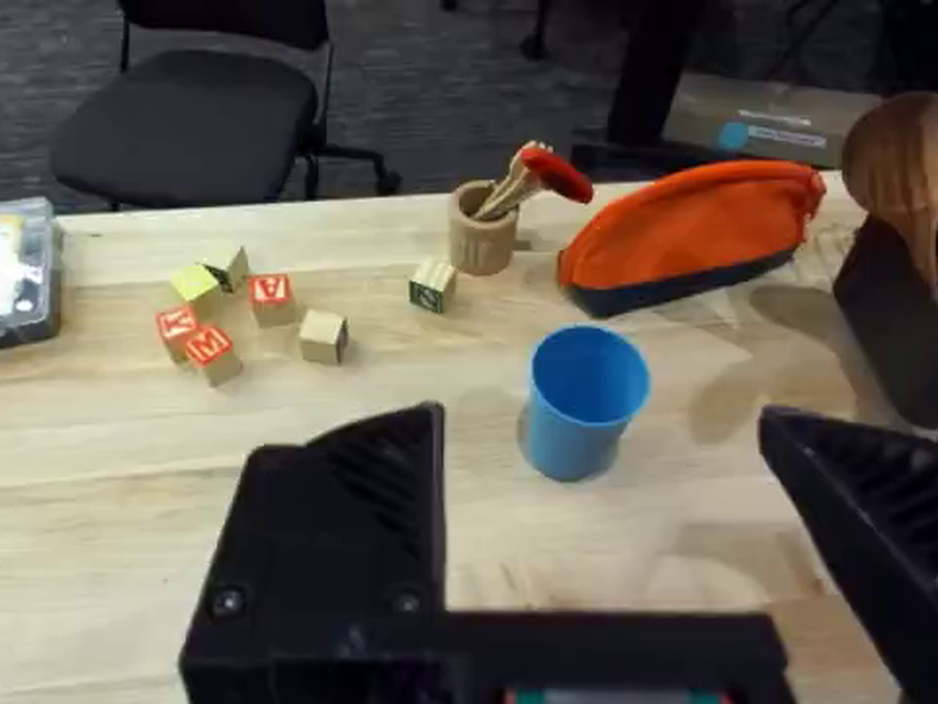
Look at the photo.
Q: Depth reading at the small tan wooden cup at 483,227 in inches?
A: It's roughly 23.0 inches from the lens.
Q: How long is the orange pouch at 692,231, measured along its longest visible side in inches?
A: Estimated 9.2 inches.
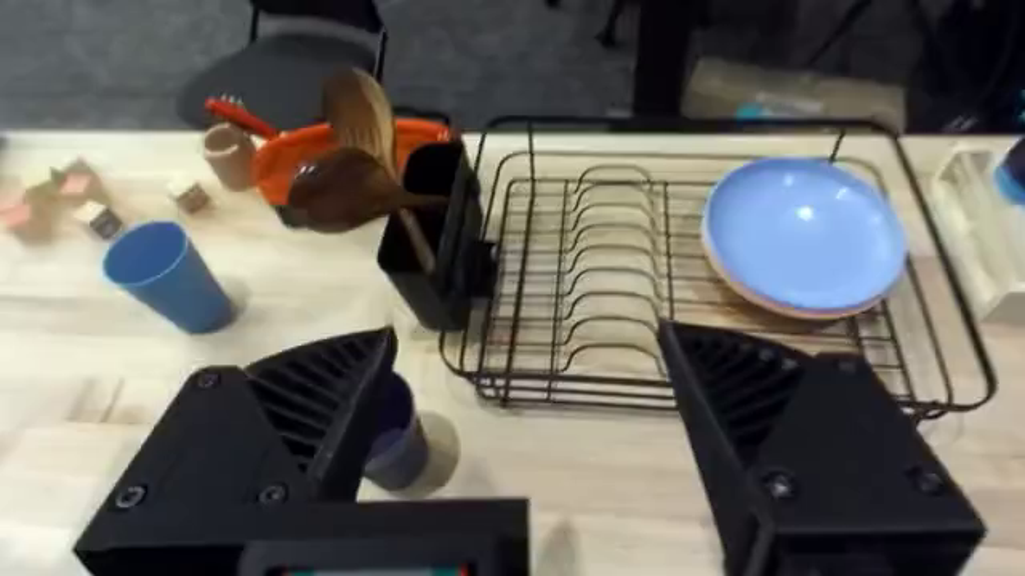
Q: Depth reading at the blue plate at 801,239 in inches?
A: It's roughly 22.2 inches from the lens.
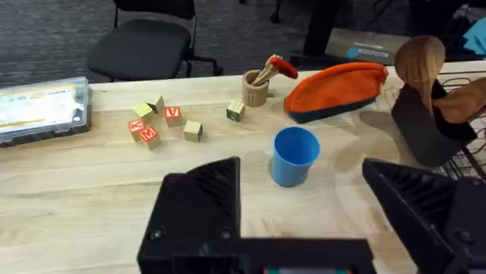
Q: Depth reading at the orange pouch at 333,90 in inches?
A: It's roughly 22.9 inches from the lens.
